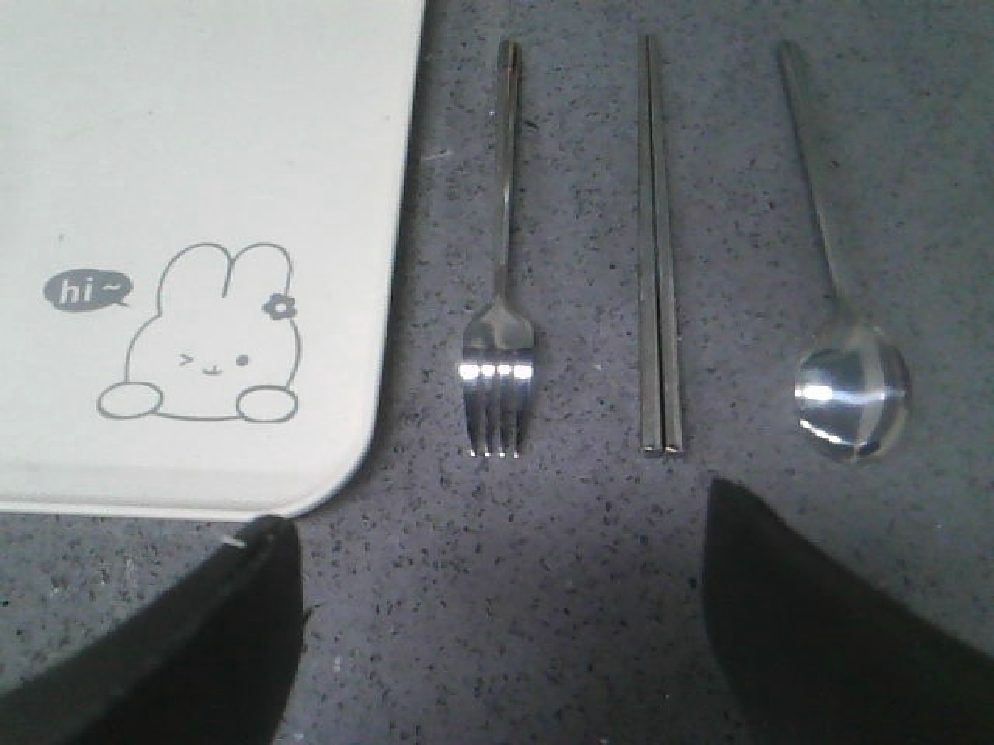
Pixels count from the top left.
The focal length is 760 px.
(1) how far do the fingers have to go forward to get to the fork
[a] 15.5 centimeters
[b] 22.1 centimeters
[c] 10.9 centimeters
[d] 7.7 centimeters
Solution: a
(2) Figure out whether the spoon lies left or right of the hand.
[a] right
[b] left
Solution: a
(3) How far must the end effector move forward until its tips are level with the spoon?
[a] 9.0 centimeters
[b] 14.4 centimeters
Solution: b
